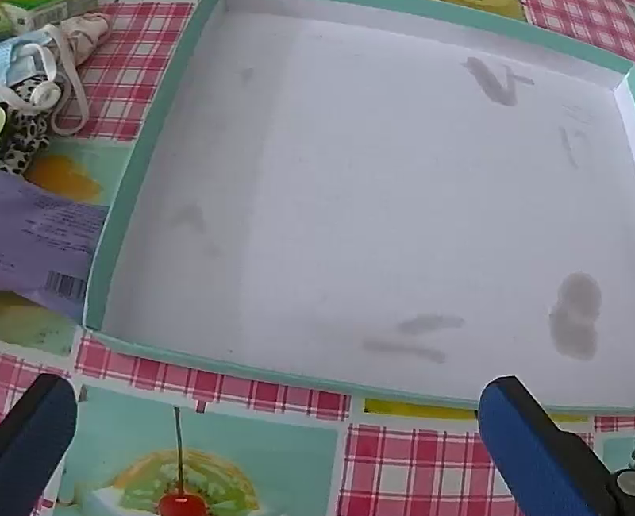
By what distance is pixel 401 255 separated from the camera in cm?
22.3

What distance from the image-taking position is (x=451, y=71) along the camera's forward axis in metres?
0.276

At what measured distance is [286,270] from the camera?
0.215 metres

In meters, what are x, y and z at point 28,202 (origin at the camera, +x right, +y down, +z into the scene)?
(-0.132, -0.024, 0.194)

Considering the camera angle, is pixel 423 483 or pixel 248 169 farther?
pixel 248 169

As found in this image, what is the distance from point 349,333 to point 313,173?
8.1 centimetres

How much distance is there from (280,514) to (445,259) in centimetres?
13.5

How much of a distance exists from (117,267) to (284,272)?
73 mm

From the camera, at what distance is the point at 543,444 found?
7.9 cm

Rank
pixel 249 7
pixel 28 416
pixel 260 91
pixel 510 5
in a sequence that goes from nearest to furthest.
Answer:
pixel 28 416 < pixel 260 91 < pixel 249 7 < pixel 510 5

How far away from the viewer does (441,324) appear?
0.695 ft

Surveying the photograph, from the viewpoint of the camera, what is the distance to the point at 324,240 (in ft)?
0.730

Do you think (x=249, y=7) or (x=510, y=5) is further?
(x=510, y=5)

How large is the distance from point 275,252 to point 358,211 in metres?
0.045

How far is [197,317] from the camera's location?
0.204 meters

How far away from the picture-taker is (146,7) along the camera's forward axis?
0.941ft

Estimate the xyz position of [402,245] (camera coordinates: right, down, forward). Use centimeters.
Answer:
(4.0, -0.6, 22.5)
